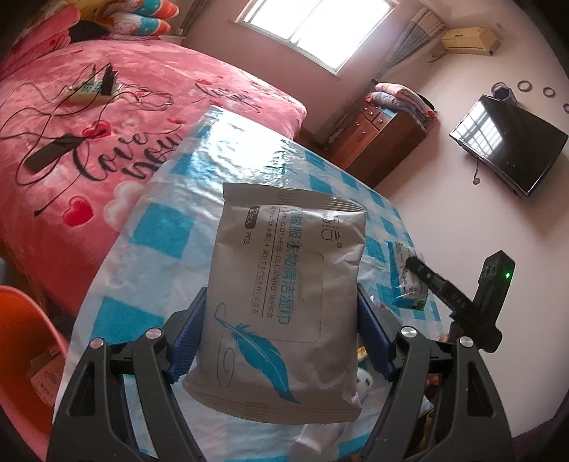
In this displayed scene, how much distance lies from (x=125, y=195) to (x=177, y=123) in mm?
296

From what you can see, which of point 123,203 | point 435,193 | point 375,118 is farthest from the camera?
point 375,118

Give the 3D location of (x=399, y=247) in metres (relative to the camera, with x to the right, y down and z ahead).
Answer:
(0.160, 0.020, 0.264)

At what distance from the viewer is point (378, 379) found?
0.208 m

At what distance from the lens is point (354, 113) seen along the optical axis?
2091mm

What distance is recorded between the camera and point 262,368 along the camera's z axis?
8.4cm

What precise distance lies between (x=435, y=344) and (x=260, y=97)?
1.195 m

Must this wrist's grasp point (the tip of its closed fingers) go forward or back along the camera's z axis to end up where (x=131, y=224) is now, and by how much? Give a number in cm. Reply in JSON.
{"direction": "forward", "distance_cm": 4.9}

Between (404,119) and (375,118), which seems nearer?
(404,119)

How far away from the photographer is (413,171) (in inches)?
51.31

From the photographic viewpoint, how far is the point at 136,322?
12.8 cm

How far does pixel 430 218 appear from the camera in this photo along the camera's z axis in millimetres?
1022

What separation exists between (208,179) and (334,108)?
2.533m

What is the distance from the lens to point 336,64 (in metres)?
1.924

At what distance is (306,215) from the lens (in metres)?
0.125

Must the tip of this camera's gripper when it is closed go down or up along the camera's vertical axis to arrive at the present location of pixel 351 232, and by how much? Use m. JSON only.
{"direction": "up", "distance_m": 0.034}

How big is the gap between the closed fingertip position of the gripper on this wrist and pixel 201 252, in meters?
0.104

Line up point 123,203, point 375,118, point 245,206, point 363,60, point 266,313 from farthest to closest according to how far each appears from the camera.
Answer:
point 363,60 > point 375,118 > point 123,203 > point 245,206 > point 266,313

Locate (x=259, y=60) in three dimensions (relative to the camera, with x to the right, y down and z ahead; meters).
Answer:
(-0.249, -1.995, 1.953)

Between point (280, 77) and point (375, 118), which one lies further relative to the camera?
point (280, 77)

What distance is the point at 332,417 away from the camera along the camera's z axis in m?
0.072

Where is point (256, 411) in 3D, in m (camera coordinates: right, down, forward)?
(-0.011, 0.082, 0.075)

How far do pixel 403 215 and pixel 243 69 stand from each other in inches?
92.66

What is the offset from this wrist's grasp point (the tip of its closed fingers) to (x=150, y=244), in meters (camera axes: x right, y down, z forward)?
(-0.119, -0.024, 0.043)

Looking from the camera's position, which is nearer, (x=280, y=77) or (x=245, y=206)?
(x=245, y=206)

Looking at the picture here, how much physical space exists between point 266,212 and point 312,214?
0.027 metres

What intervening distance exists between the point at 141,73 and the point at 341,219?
961mm
